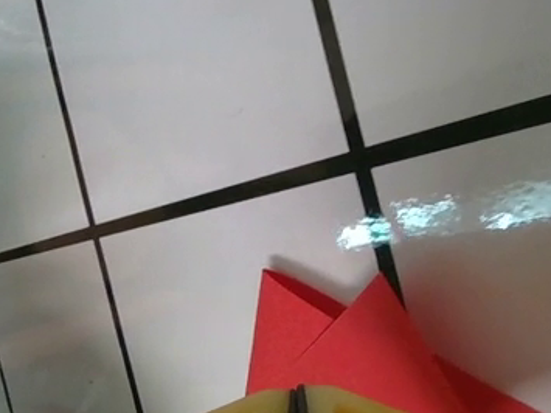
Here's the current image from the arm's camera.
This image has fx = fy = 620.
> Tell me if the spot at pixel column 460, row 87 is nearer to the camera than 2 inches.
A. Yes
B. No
B
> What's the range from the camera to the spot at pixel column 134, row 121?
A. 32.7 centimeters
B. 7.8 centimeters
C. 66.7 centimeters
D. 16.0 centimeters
D
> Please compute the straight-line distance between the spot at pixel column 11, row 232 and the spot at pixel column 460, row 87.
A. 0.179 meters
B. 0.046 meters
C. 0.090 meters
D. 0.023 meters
A
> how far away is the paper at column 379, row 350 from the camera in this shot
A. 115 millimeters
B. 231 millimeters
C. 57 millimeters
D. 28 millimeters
A
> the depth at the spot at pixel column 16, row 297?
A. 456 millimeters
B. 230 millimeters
B
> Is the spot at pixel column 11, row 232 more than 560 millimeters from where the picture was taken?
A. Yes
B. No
B
